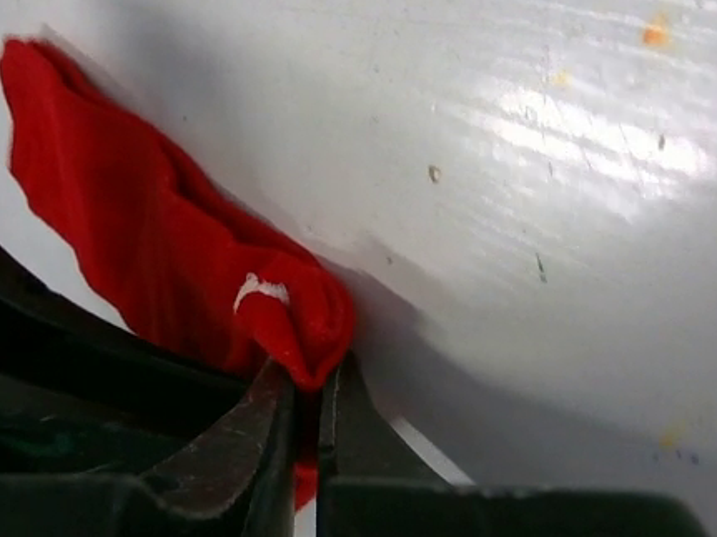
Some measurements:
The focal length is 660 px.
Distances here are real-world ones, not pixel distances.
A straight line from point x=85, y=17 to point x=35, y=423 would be 131 mm long.
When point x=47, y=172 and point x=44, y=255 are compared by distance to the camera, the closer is point x=47, y=172.
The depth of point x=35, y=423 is 140 mm.
